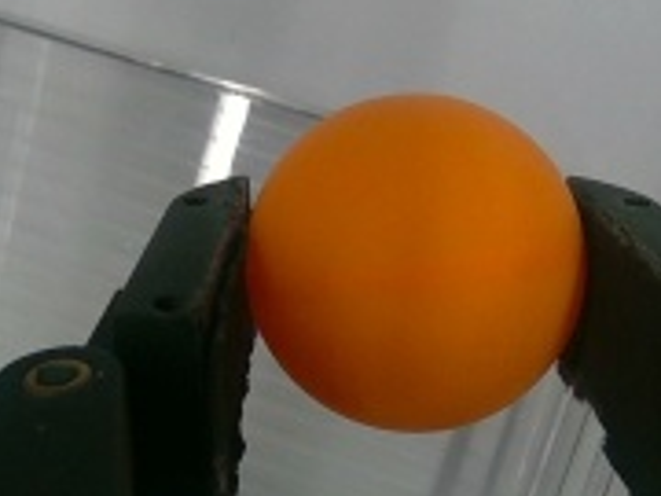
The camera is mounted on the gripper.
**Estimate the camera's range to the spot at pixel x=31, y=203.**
29.9 cm

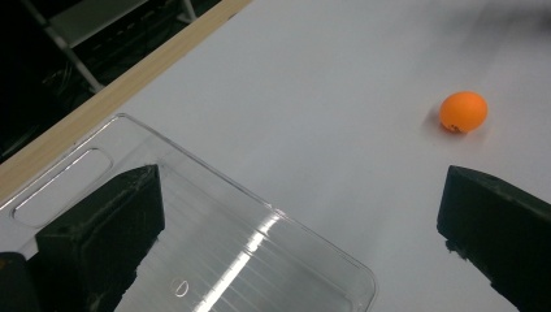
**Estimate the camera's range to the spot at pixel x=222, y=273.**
24.2 cm

